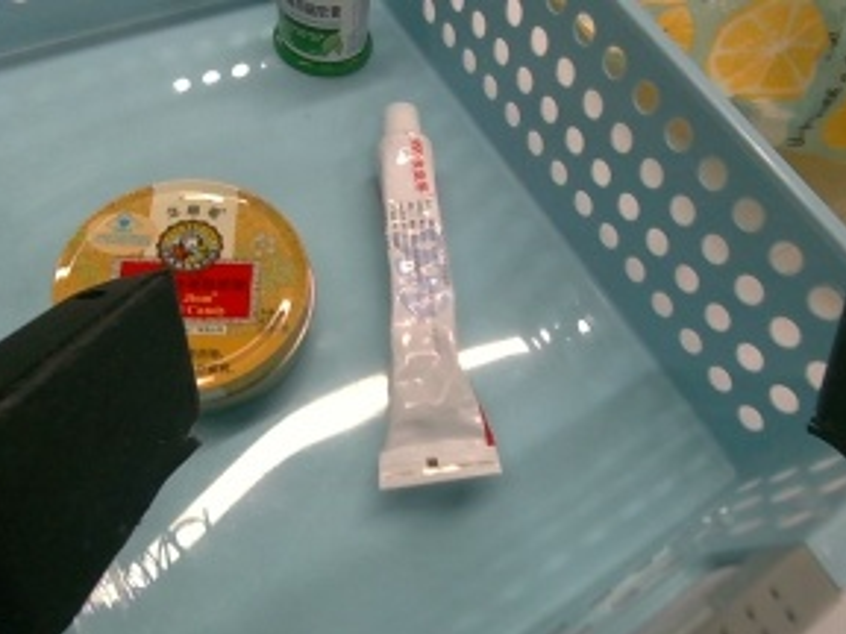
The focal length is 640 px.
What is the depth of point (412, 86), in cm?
25.9
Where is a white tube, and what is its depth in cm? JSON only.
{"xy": [439, 447], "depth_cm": 18.0}
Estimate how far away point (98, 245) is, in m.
0.18
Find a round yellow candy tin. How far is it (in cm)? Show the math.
Location: (198, 227)
Edges: (101, 210), (299, 347)
Size in pixels = sqrt((299 - 101)^2 + (347 - 210)^2) = 241 px
True size: about 7.2 cm
Depth = focal length * true size / size in pixels = 640 * 7.2 / 241 = 19.1 cm
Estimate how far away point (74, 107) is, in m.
0.23
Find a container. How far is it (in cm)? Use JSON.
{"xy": [612, 576], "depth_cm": 18.6}
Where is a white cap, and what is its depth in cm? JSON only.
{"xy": [400, 110], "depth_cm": 22.8}
